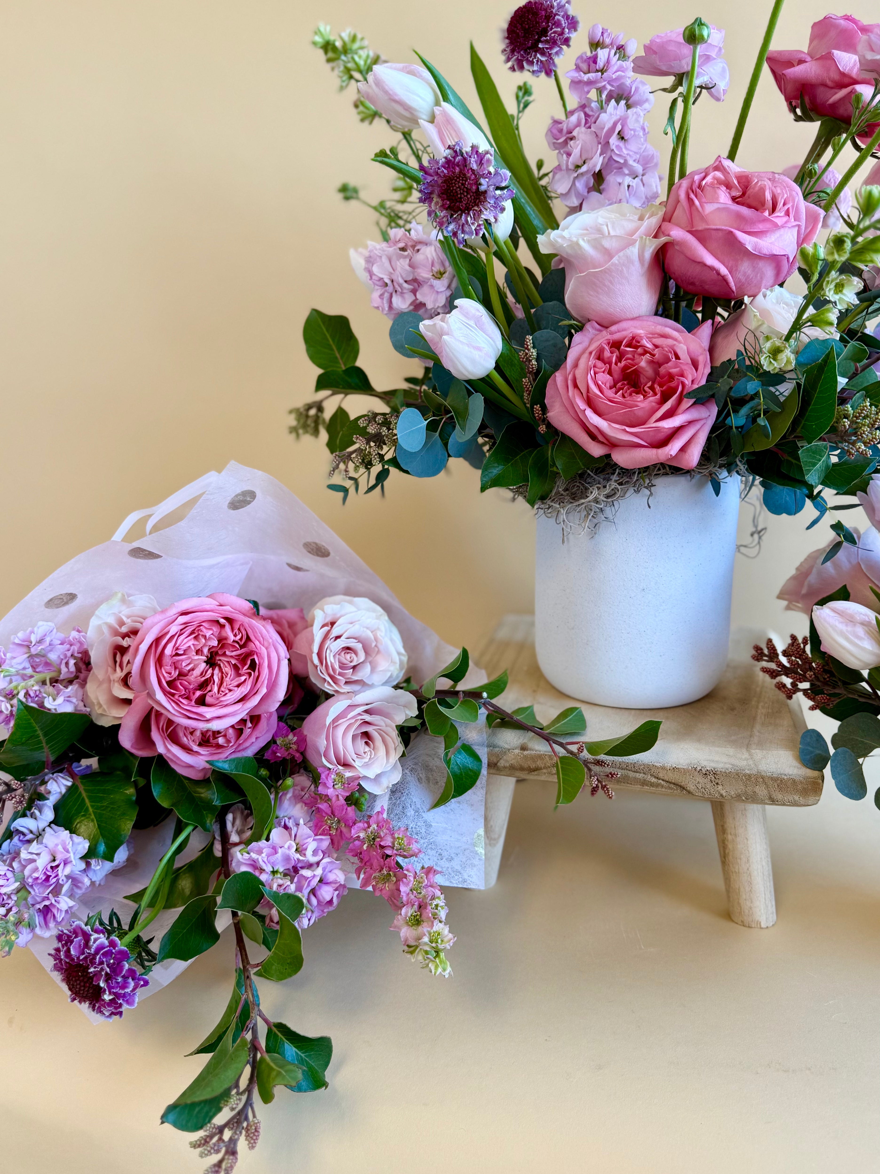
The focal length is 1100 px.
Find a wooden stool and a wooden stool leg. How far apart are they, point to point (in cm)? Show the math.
Wooden stool: at (681, 761), depth ≈ 65.5 cm
Wooden stool leg: at (745, 863), depth ≈ 69.3 cm
Offset across the image ≈ 8.6 cm
Depth offset = 69.3 - 65.5 = 3.8 cm
Distance = √(offset across the image² + depth offset²) = √(8.6² + 3.8²) = 9.4 cm
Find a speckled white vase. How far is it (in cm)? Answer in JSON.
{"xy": [641, 596], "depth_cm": 69.7}
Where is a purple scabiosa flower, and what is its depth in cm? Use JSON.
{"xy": [463, 191], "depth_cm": 57.2}
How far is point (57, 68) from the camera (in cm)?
96.3
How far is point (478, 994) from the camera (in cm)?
65.2
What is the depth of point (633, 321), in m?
0.617
